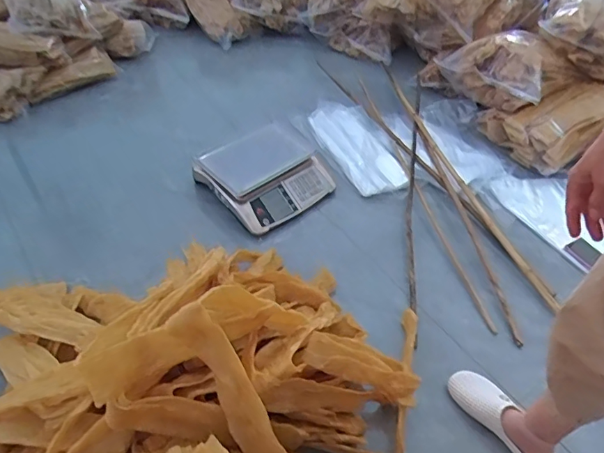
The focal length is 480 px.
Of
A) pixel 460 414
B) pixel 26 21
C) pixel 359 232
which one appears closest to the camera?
pixel 460 414

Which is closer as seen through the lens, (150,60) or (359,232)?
(359,232)

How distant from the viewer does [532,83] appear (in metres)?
1.46

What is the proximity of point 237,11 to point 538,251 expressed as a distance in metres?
1.44

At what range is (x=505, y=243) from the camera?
133.6 cm

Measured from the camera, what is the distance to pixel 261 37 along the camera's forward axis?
6.549ft

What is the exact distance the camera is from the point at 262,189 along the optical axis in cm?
135.8

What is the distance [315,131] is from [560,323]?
1.02 meters

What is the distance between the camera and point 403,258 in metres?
1.35

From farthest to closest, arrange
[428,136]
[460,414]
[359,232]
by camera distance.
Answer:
1. [428,136]
2. [359,232]
3. [460,414]

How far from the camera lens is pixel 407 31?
1.89 meters

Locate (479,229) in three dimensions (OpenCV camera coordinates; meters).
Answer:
(0.504, 0.009, 1.362)

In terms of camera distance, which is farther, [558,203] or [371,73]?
[371,73]

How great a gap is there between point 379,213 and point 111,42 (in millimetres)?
1334

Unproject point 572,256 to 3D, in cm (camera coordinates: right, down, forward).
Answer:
(73.0, 8.0, 130.1)

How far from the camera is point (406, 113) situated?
1.64 metres

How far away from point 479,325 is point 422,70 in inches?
42.11

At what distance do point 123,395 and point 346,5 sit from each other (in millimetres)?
1684

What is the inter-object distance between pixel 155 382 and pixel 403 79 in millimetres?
1414

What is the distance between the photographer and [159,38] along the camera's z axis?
199.3 cm

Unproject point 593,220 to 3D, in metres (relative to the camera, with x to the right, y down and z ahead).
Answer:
(0.344, -0.007, 0.569)

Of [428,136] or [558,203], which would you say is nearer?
[558,203]

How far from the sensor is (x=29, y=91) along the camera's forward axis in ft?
5.72
